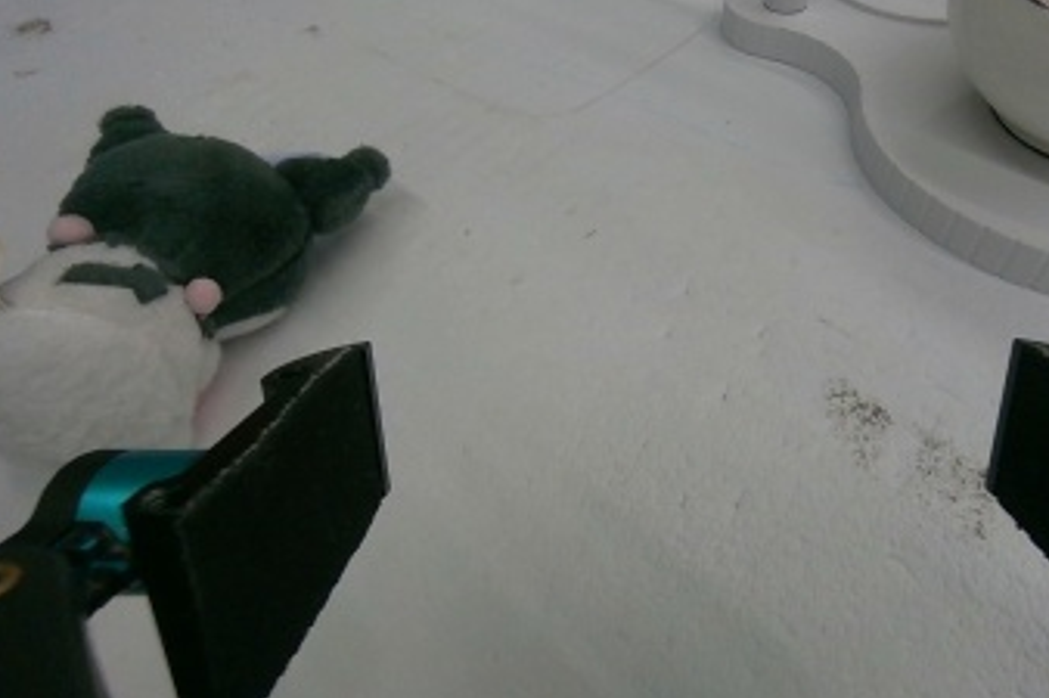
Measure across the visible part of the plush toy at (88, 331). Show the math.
Actual size: about 9.6 cm
Edge pixels: (0, 449), (228, 144)
Size in the image = sqrt((228 - 0)^2 + (449 - 144)^2) = 381 px
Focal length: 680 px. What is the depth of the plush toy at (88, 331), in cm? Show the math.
Depth = focal length * actual size / size in the image = 680 * 9.6 / 381 = 17.1 cm
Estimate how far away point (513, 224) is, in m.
0.24
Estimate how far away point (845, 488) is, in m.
0.17
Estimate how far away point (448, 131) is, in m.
0.28
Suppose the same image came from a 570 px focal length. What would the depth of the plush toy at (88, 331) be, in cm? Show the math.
Depth = focal length * actual size / size in the image = 570 * 9.6 / 381 = 14.4 cm
